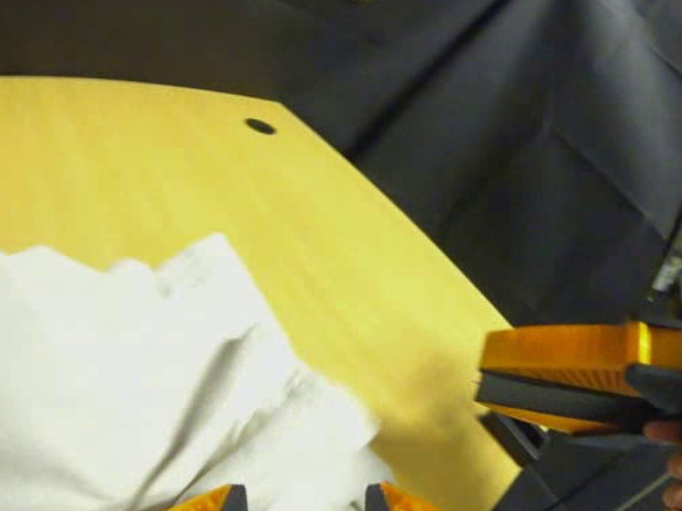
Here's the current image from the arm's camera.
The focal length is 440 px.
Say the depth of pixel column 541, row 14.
Roughly 71.5 cm from the viewpoint.
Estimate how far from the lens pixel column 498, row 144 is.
Somewhere near 90.1 cm.
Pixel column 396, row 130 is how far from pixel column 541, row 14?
Around 45.4 cm.
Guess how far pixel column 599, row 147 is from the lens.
About 84.2 cm from the camera.
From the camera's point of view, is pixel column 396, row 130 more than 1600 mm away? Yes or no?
no
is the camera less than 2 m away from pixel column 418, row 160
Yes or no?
yes
